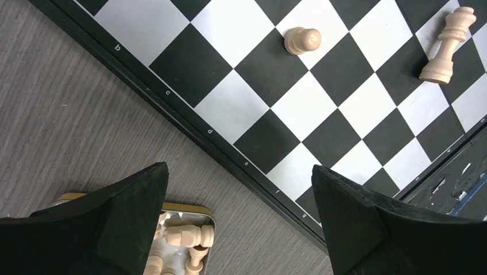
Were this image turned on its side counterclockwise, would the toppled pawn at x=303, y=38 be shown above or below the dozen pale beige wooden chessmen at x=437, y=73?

below

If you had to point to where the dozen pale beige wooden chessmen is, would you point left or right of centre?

right

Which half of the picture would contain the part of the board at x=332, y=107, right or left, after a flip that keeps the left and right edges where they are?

right

